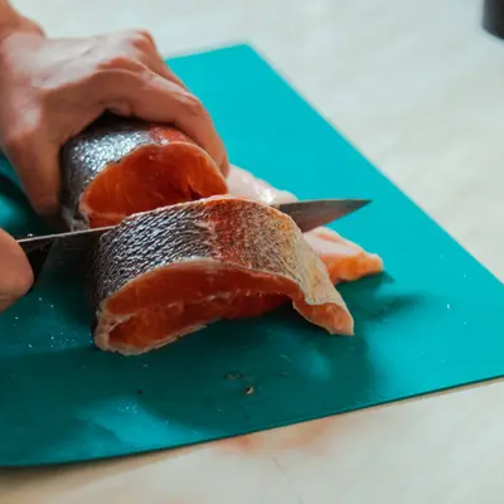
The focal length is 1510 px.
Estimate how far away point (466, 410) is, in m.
0.713
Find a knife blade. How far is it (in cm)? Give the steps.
Pixel: (292, 209)
Edge pixels: (20, 245), (368, 202)
Size in pixels = √((368 − 20)² + (245 − 202)²) = 351 px
True size ≈ 18.5 cm
Depth = focal length × true size / size in pixels = 1510 × 18.5 / 351 = 79.6 cm
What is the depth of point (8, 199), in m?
0.876
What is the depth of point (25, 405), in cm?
71.6
